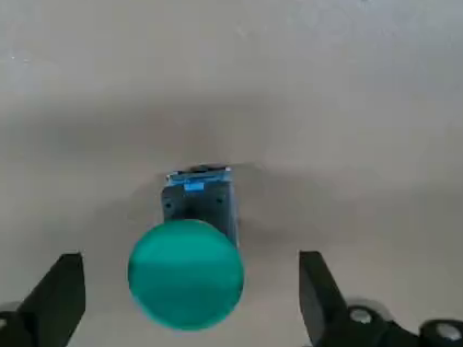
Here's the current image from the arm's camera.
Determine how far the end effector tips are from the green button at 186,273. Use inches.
0.8
